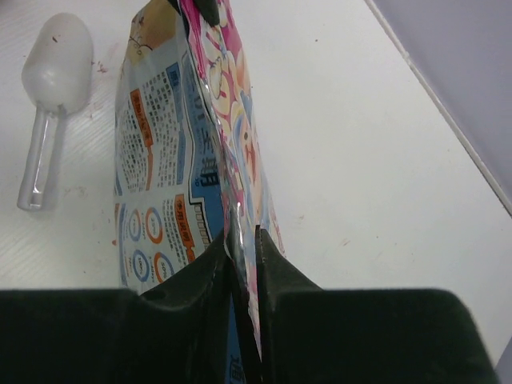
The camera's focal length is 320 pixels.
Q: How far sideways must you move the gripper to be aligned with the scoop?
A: left: 206mm
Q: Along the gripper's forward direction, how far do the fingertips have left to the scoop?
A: 229mm
